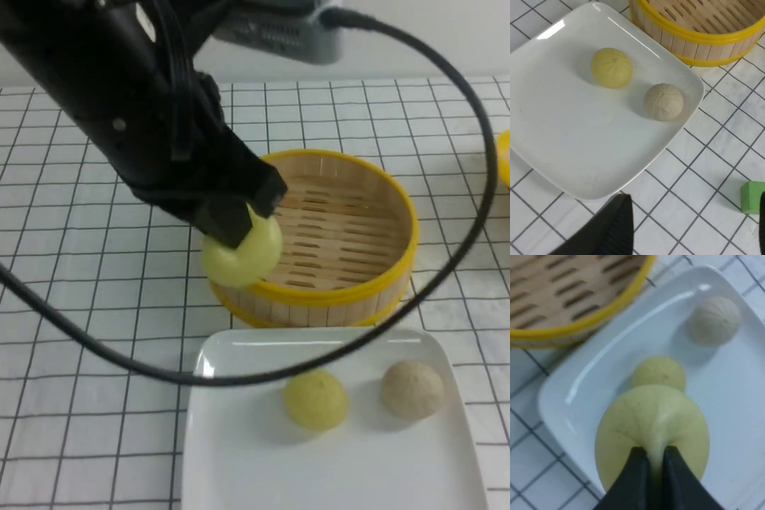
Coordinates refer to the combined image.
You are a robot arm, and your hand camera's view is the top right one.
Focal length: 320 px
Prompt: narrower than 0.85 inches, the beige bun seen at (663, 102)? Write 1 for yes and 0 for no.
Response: 0

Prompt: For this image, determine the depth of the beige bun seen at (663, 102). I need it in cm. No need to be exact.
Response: 41 centimetres.

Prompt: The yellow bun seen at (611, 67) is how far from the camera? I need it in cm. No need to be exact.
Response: 42 centimetres.

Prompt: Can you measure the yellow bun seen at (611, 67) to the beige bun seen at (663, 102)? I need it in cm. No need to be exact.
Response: 8 centimetres.

